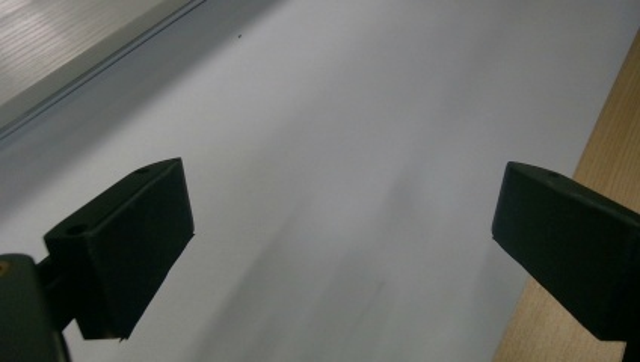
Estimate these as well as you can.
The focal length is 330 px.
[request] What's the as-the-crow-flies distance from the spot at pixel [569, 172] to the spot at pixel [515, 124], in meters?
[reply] 0.033 m
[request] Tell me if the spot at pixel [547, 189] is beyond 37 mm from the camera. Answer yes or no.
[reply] yes
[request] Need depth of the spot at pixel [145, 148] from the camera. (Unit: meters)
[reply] 0.162 m
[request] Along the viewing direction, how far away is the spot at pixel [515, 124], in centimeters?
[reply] 16.5 cm
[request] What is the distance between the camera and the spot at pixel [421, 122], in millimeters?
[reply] 166 mm
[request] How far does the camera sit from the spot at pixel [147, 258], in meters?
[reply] 0.075 m
